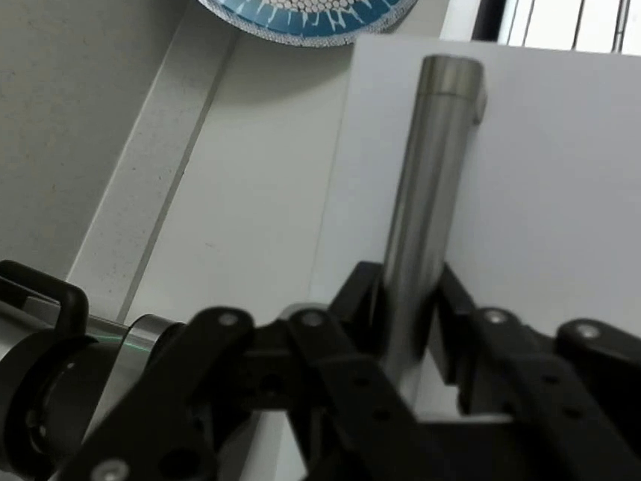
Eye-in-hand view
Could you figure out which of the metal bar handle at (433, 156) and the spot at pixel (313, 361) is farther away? The metal bar handle at (433, 156) lies farther out.
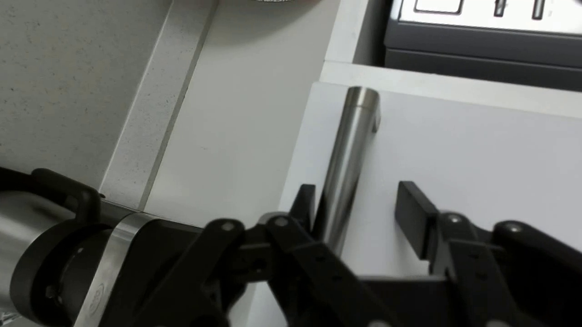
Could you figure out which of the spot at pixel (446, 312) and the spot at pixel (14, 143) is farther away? The spot at pixel (14, 143) lies farther out.
